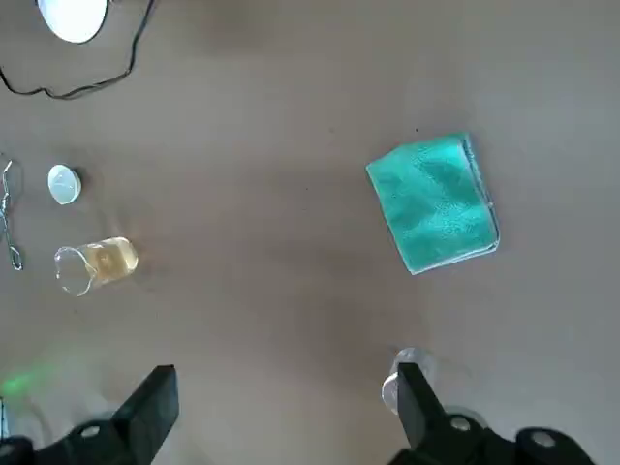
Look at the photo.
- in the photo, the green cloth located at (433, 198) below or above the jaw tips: above
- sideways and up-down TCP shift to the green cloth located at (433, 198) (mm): right by 147 and up by 64
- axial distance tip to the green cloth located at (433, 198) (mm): 284
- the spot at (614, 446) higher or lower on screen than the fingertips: lower
